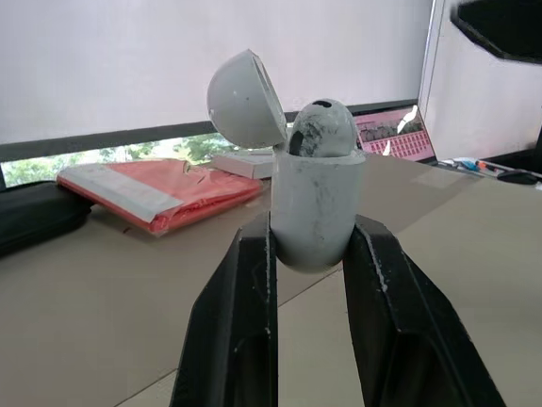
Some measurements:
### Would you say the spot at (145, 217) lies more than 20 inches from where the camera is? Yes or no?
No.

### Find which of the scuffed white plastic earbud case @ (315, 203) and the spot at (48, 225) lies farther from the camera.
The spot at (48, 225).

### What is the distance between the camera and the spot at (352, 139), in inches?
3.2 inches.

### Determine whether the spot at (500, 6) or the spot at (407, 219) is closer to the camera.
The spot at (500, 6).

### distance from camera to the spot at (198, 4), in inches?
29.8 inches.

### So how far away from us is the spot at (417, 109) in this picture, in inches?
47.0 inches.

